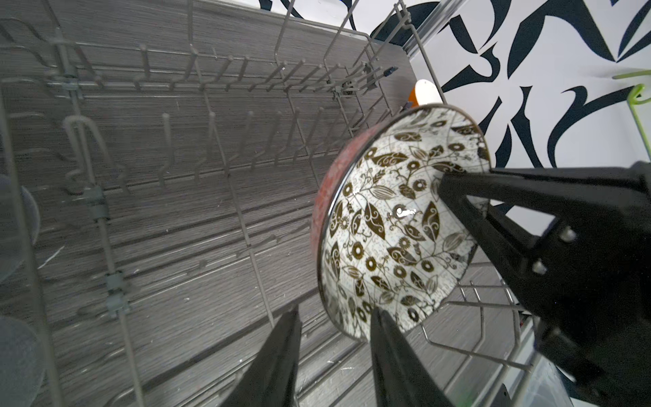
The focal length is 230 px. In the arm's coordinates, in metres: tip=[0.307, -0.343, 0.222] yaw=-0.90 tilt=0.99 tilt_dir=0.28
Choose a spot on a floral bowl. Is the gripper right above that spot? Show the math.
Floral bowl: pixel (394, 248)
Where the gripper would land: (241, 312)
Offset right in the picture ≈ 0.081 m
Offset up in the picture ≈ 0.046 m
Picture right, in the arm's axes = (cos(yaw), sin(yaw)) = (cos(-0.90), sin(-0.90)) = (0.622, -0.783)
Picture up, in the arm's axes = (-sin(yaw), cos(yaw)) = (0.783, 0.622)
Move = offset right × picture right + offset up × picture up = 0.081 × (0.622, -0.783) + 0.046 × (0.783, 0.622) = (0.086, -0.035) m
Target = tip + move = (0.307, -0.343) + (0.086, -0.035) = (0.393, -0.378) m
Distance to move = √(0.086² + (-0.035)²) = 0.093 m
Lined up (within 0.02 m)? 0.093 ≥ 0.02, so no
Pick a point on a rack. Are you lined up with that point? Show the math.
Rack: pixel (64, 72)
Where the gripper would land: (241, 312)
Offset right in the picture ≈ -0.211 m
Offset up in the picture ≈ 0.215 m
Picture right, in the arm's axes = (cos(yaw), sin(yaw)) = (cos(-0.90), sin(-0.90)) = (0.622, -0.783)
Picture up, in the arm's axes = (-sin(yaw), cos(yaw)) = (0.783, 0.622)
Move = offset right × picture right + offset up × picture up = -0.211 × (0.622, -0.783) + 0.215 × (0.783, 0.622) = (0.037, 0.299) m
Target = tip + move = (0.307, -0.343) + (0.037, 0.299) = (0.344, -0.044) m
Distance to move = √(0.037² + 0.299²) = 0.301 m
Lined up (within 0.02 m)? 0.301 ≥ 0.02, so no
